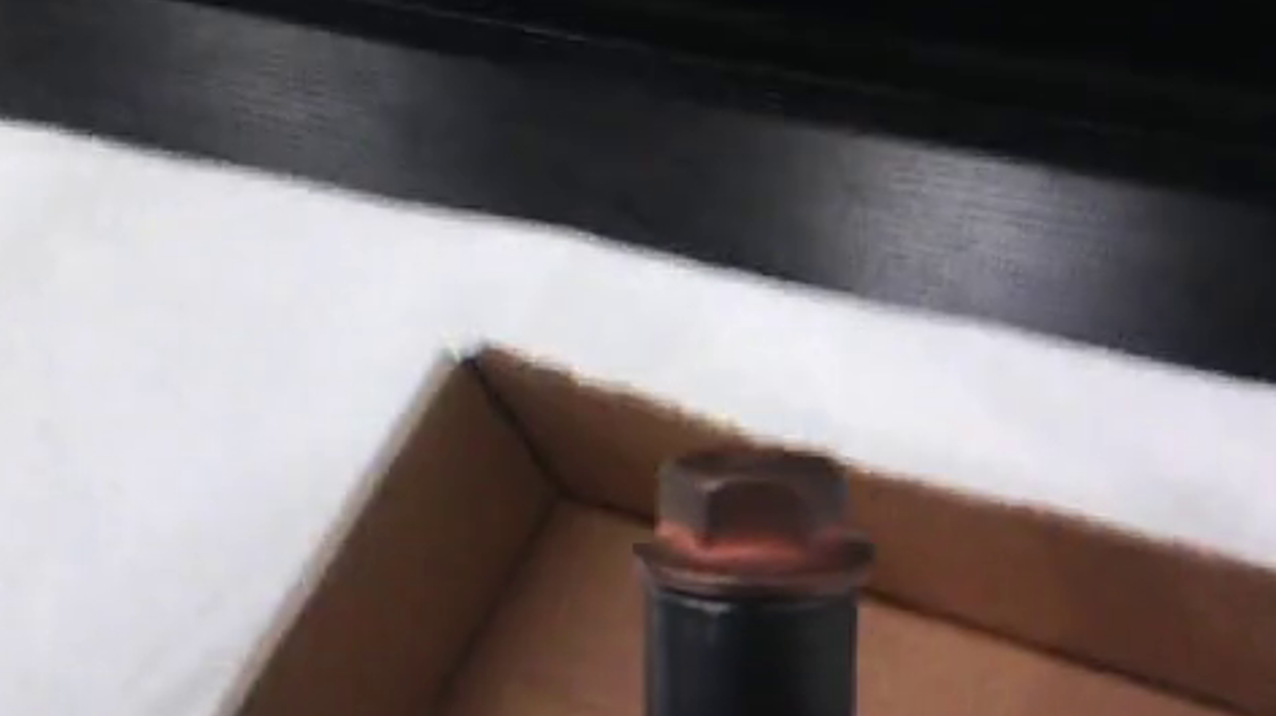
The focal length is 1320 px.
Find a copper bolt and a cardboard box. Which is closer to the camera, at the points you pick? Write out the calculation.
Copper bolt: pixel (750, 517), depth ≈ 10.5 cm
Cardboard box: pixel (1104, 684), depth ≈ 23.5 cm
Comparison: 10.5 < 23.5
Closer to the camera: copper bolt
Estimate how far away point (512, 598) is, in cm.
25.7
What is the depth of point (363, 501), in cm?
21.2
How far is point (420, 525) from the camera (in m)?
0.226
